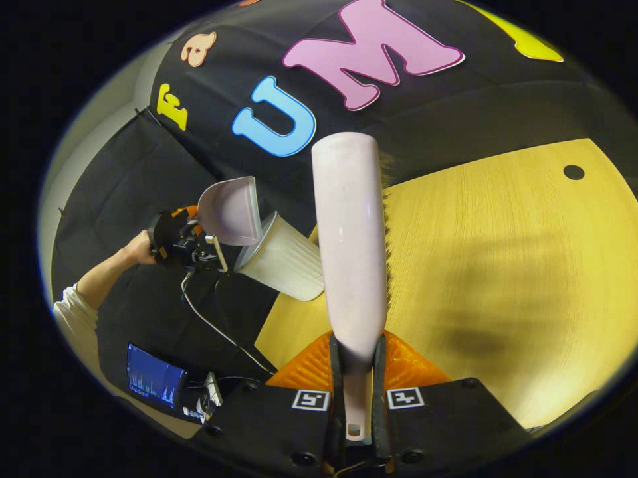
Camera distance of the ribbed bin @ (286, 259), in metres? 0.503
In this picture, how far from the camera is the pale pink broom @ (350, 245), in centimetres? 9.6
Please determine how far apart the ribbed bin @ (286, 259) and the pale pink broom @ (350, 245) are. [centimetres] 42.0
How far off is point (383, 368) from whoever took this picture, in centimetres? 8.1
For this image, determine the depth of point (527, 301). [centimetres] 18.4
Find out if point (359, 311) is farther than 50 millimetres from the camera Yes.
